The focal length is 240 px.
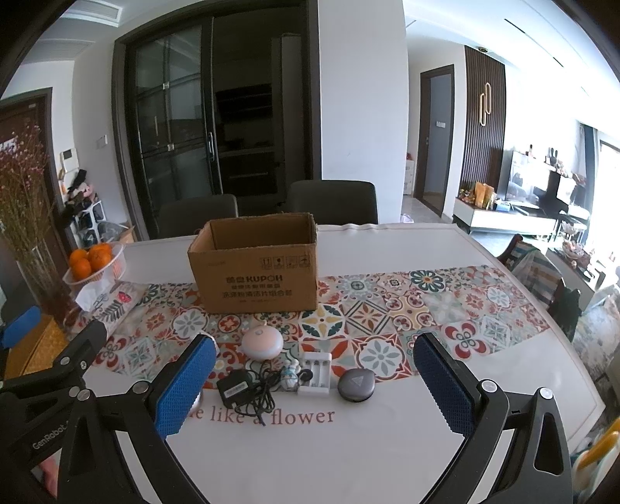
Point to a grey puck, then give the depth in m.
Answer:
(355, 384), 0.306 m

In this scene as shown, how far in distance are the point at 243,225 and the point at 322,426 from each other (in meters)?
0.427

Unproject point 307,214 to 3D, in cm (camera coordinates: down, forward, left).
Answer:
(-11.3, 50.8, 1.4)

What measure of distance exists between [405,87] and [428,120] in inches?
94.66

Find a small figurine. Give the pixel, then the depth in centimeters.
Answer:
(291, 374), 32.6 centimeters

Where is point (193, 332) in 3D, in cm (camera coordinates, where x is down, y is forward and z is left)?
(13.0, 42.2, 23.9)

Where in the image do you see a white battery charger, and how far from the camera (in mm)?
(316, 372), 346 mm

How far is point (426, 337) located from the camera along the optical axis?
0.098 meters

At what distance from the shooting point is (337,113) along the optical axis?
128.0 centimetres

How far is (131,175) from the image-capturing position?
1.391m

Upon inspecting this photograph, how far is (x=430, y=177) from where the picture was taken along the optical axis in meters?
3.357

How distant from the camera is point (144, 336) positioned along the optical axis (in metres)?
0.398

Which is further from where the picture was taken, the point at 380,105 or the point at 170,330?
the point at 380,105

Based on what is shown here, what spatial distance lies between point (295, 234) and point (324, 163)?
1116mm

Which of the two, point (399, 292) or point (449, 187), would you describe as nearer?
point (399, 292)

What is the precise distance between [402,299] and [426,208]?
127.23 inches

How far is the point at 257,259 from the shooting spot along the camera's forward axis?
396mm

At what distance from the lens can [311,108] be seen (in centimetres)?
126.1

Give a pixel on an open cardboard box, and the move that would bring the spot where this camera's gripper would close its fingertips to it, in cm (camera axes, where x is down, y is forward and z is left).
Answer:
(256, 268), offset (-3.5, 27.6, 10.0)

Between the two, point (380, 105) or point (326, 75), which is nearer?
point (326, 75)

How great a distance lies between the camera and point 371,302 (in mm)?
491
